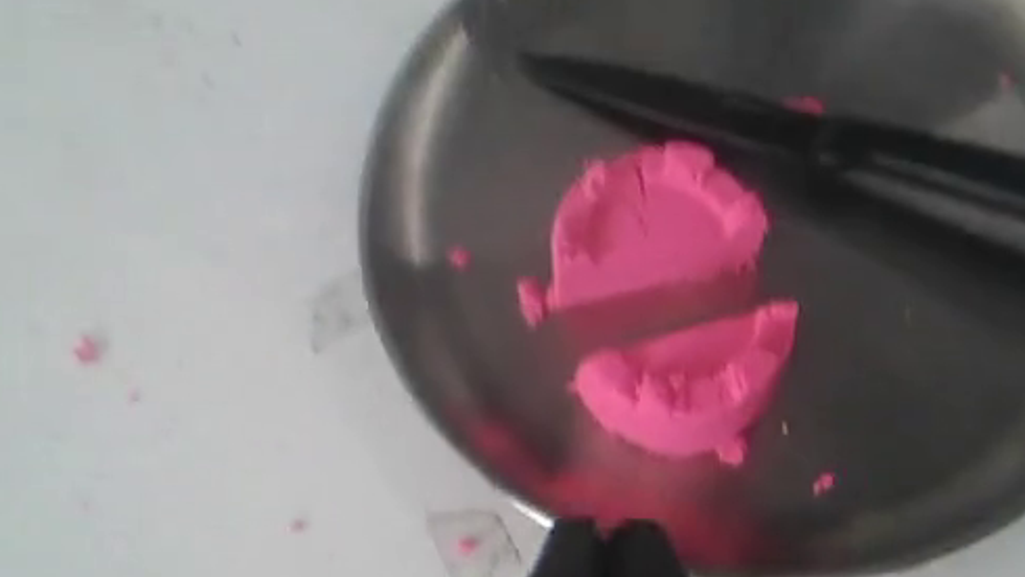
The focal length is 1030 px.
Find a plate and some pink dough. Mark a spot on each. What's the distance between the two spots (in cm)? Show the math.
Plate: pixel (957, 379), depth ≈ 31.7 cm
Pink dough: pixel (676, 394), depth ≈ 29.0 cm
Difference in the image plane ≈ 8.8 cm
Depth difference = 31.7 - 29.0 = 2.7 cm
Straight-line distance = sqrt(difference in the image plane^2 + depth difference^2) = sqrt(8.8^2 + 2.7^2) = 9.2 cm
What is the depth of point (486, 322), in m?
0.34
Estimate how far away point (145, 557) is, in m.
0.31
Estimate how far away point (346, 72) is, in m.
0.39
